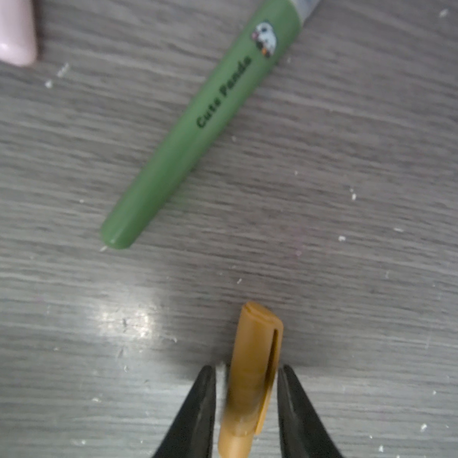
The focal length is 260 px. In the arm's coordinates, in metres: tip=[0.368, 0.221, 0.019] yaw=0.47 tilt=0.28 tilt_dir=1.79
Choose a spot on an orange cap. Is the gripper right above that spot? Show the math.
Orange cap: at (258, 341)
Where the gripper would land: (253, 377)
Error right in the image ≈ 0.001 m
Error up in the image ≈ 0.018 m
Image right, in the arm's axes = (cos(yaw), sin(yaw)) = (cos(0.47), sin(0.47)) = (0.892, 0.453)
Image up, in the arm's axes = (-sin(yaw), cos(yaw)) = (-0.453, 0.892)
Move = error right × image right + error up × image up = 0.001 × (0.892, 0.453) + 0.018 × (-0.453, 0.892) = (-0.007, 0.017) m
Target = tip + move = (0.368, 0.221) + (-0.007, 0.017) = (0.361, 0.238) m
Distance to move = √((-0.007)² + 0.017²) = 0.018 m
Lined up (within 0.02 m)? 0.018 < 0.02, so yes
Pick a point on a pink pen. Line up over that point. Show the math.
Pink pen: at (6, 16)
Where the gripper would land: (253, 377)
Error right in the image ≈ -0.062 m
Error up in the image ≈ 0.105 m
Image right, in the arm's axes = (cos(yaw), sin(yaw)) = (cos(0.47), sin(0.47)) = (0.892, 0.453)
Image up, in the arm's axes = (-sin(yaw), cos(yaw)) = (-0.453, 0.892)
Move = error right × image right + error up × image up = -0.062 × (0.892, 0.453) + 0.105 × (-0.453, 0.892) = (-0.103, 0.066) m
Target = tip + move = (0.368, 0.221) + (-0.103, 0.066) = (0.265, 0.287) m
Distance to move = √((-0.103)² + 0.066²) = 0.122 m
Lined up before moving (within 0.02 m)? 0.122 ≥ 0.02, so no
